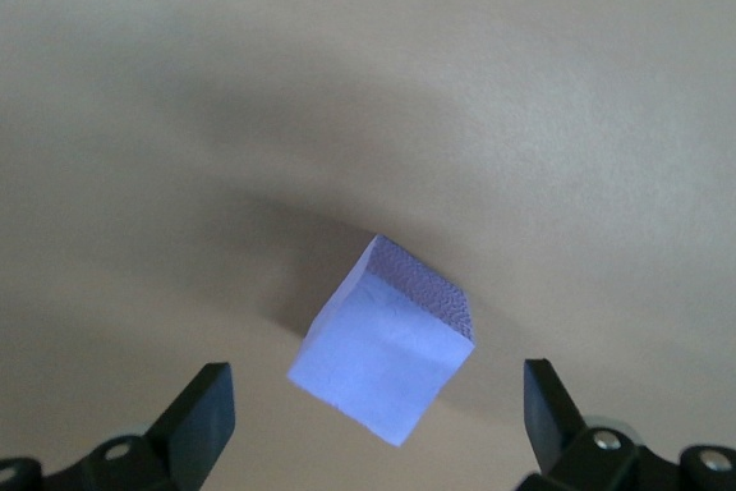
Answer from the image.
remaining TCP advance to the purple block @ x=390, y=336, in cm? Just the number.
4.7

